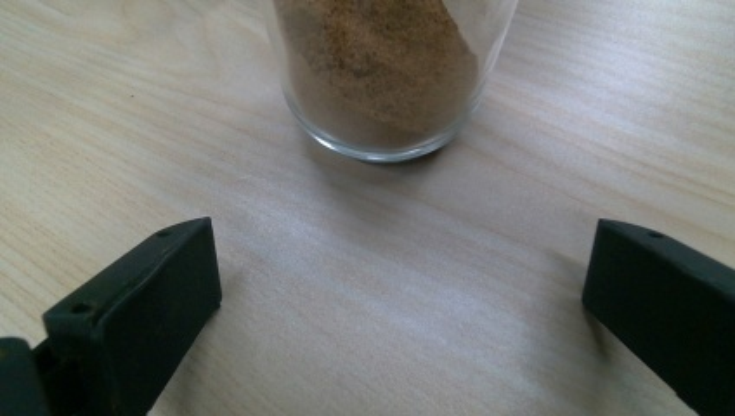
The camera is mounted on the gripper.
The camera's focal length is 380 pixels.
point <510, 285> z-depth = 12.9cm
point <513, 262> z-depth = 13.3cm
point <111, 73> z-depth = 17.6cm
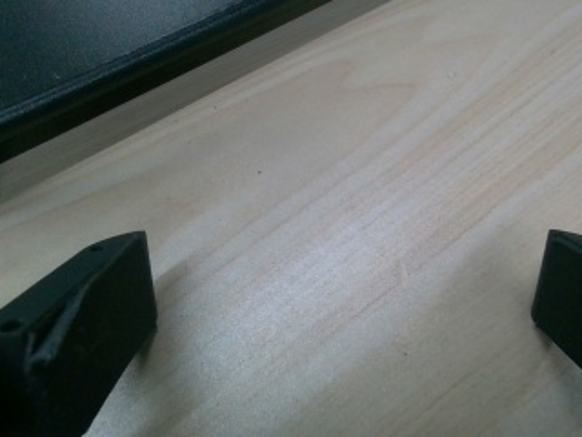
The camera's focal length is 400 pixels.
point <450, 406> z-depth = 11.3cm
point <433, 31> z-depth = 19.1cm
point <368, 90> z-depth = 17.3cm
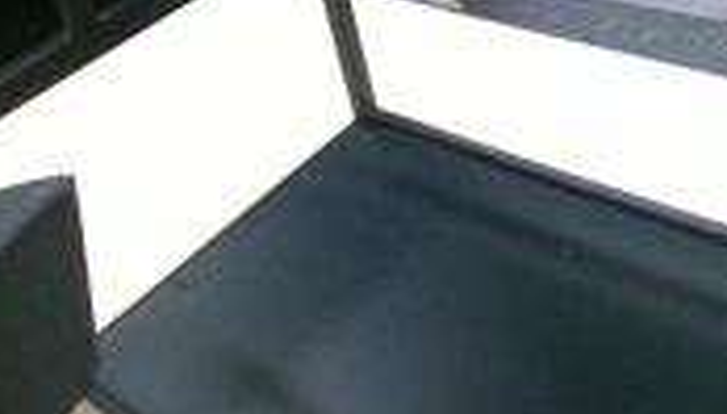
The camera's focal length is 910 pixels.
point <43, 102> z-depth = 54.7cm
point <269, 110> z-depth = 49.3cm
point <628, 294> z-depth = 33.9cm
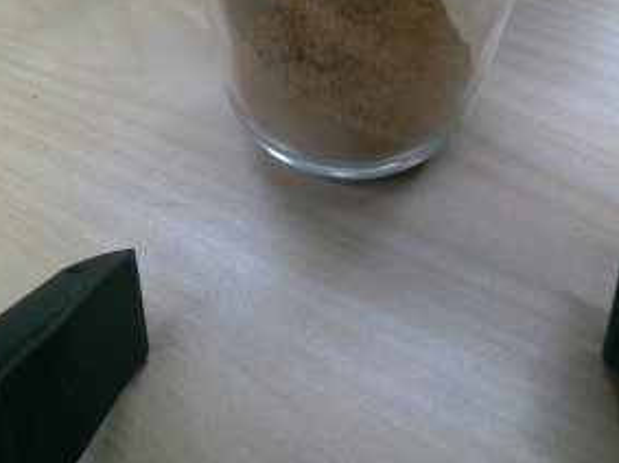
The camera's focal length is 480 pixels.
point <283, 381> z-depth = 12.3cm
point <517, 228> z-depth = 14.2cm
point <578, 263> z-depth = 13.6cm
